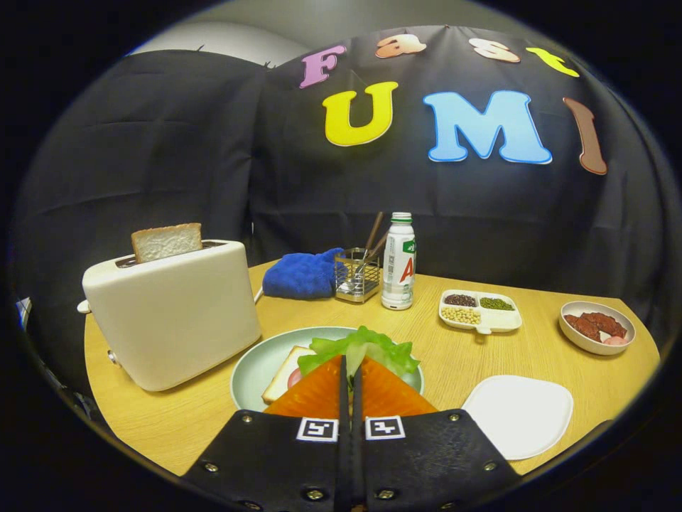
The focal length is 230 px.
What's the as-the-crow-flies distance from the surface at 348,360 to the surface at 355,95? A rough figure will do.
90 centimeters
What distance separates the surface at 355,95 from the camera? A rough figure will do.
65 centimeters
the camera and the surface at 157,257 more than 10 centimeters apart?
yes
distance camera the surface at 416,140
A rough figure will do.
57 centimeters
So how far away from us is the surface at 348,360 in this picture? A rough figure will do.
13 centimeters
